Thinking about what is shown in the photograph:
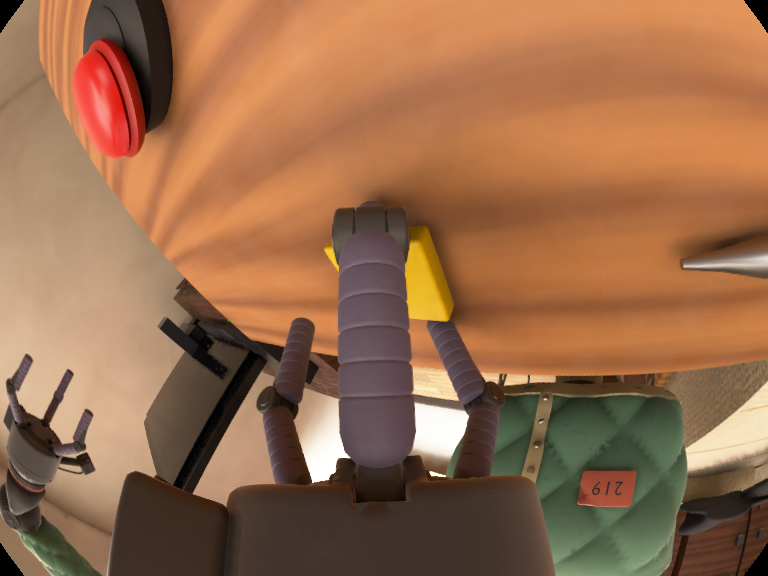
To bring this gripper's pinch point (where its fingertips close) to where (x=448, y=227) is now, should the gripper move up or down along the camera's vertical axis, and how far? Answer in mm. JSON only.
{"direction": "up", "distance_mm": 28}

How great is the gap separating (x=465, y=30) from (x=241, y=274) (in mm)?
234

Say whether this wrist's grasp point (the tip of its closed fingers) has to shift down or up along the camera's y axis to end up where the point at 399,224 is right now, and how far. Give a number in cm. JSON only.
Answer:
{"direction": "up", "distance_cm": 1.8}

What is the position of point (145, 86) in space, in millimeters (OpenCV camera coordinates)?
(-118, -100, 74)

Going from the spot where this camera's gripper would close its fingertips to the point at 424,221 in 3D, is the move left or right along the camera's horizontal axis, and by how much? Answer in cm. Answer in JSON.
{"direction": "right", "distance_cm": 2.0}

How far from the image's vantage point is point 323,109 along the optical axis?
0.084 meters

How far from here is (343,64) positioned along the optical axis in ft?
0.223

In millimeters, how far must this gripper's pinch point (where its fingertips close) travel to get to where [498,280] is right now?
58

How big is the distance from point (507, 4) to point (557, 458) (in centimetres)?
36.8

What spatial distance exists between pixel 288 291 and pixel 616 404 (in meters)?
0.380

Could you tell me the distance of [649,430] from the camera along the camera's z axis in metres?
0.180

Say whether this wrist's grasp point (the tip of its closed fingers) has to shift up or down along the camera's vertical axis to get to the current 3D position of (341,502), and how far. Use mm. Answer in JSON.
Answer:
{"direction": "down", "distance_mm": 27}

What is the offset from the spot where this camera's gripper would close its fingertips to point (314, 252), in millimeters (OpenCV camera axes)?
(-35, -25, 20)

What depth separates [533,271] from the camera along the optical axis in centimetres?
10.2

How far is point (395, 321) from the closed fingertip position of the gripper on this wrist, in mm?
85

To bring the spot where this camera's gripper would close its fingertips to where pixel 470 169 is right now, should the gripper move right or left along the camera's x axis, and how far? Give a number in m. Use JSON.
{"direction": "right", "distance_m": 0.033}

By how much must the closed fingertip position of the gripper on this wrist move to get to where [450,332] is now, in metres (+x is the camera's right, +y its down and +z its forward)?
(0.037, 0.017, 0.000)

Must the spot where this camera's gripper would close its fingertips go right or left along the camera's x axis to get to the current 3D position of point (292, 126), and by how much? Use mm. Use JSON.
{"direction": "left", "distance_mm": 32}

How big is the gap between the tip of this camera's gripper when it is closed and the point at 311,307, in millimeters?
94

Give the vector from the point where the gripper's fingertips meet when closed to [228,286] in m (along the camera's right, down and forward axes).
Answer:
(-0.160, -0.006, 0.130)
